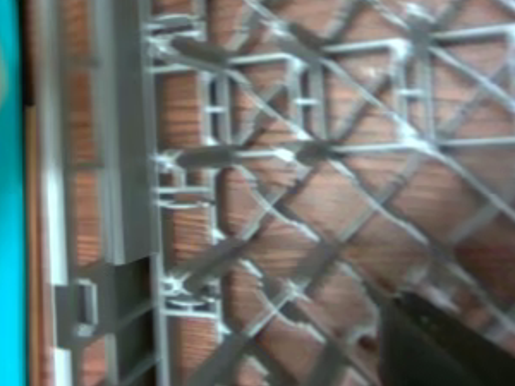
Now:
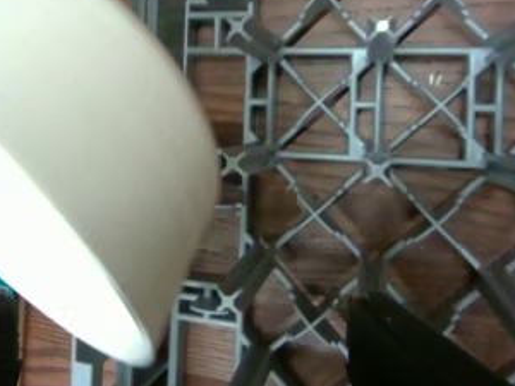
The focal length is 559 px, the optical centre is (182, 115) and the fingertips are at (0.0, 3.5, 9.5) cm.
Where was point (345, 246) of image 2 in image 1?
[305, 234]
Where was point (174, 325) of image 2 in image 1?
[160, 319]
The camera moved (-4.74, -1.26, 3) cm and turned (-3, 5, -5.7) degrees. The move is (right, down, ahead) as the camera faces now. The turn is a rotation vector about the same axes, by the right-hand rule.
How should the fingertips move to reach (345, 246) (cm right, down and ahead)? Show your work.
In image 1: (305, 234)
Lens distortion: small
Without the rotation = (305, 234) rotated by (3, -5, 5.7) degrees = (243, 211)
Parallax in x = 243 - 345 = -102 px
Pixels from centre = 243 - 182 = 61 px
Depth = (focal length * move right - pixels from centre * move ahead) / parallax = (559 * (-4.74) - 61 * 3) / (-102) = (-2649.66 - 183) / (-102) = -2832.66 / (-102) = 27.8 cm
Right of the camera = (x - centre x) * depth / focal length = (345 - 182) * 27.8 / 559 = 8.1 cm
Down from the camera = (y - centre y) * depth / focal length = (246 - 115) * 27.8 / 559 = 6.5 cm
Offset = (right, down, depth) - fingertips = (8.1, 6.5, 27.8) - (0.0, 3.5, 9.5) = (8.1, 3.0, 18.3) cm
Between the fingers? no
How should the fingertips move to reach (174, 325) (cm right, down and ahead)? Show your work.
In image 1: (160, 319)
Lens distortion: small
Without the rotation = (160, 319) rotated by (3, -5, 5.7) degrees = (93, 283)
Parallax in x = 93 - 174 = -81 px
Pixels from centre = 93 - 182 = -89 px
Depth = (focal length * move right - pixels from centre * move ahead) / parallax = (559 * (-4.74) - (-89) * 3) / (-81) = (-2649.66 - (-267)) / (-81) = -2382.66 / (-81) = 29.4 cm
Right of the camera = (x - centre x) * depth / focal length = (174 - 182) * 29.4 / 559 = -0.4 cm
Down from the camera = (y - centre y) * depth / focal length = (325 - 115) * 29.4 / 559 = 11.0 cm
Offset = (right, down, depth) - fingertips = (-0.4, 11.0, 29.4) - (0.0, 3.5, 9.5) = (-0.4, 7.5, 19.9) cm
Between the fingers? no
